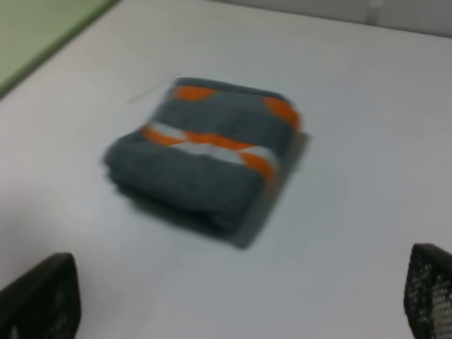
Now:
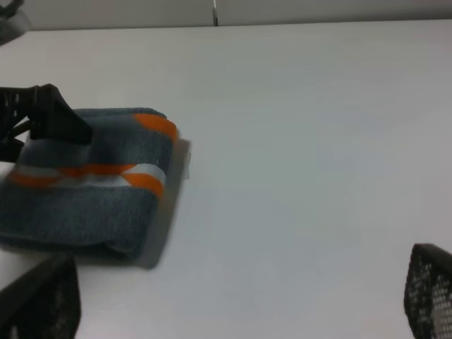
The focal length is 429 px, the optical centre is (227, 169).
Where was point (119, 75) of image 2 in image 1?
[258, 56]
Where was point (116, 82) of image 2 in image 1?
[254, 61]
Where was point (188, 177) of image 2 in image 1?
[299, 170]
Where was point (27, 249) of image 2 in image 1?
[140, 197]
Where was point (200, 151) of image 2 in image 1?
[318, 148]
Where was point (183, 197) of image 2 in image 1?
[290, 189]
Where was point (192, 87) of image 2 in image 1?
[327, 81]
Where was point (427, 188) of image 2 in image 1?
out of view
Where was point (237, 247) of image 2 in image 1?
[333, 254]
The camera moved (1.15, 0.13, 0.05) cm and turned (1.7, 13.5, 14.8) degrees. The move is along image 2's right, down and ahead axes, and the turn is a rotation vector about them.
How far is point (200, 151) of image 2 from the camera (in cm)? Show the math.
Same point in image 1: (318, 148)
Lens distortion: small
Corrected for the turn = (318, 148) rotated by (-1.7, -13.5, -14.8) degrees = (210, 152)
Parallax in x = 210 - 200 = 10 px
Pixels from centre = 210 - 227 = -17 px
Depth = (focal length * move right - pixels from centre * move ahead) / parallax = (429 * 1.15 - (-17) * 0.05) / 10 = (493.35 - (-0.85)) / 10 = 494.2 / 10 = 49.4 cm
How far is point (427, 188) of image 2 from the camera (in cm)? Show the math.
Same point in image 1: out of view, so can't triangulate
Estimated depth: about 44.8 cm
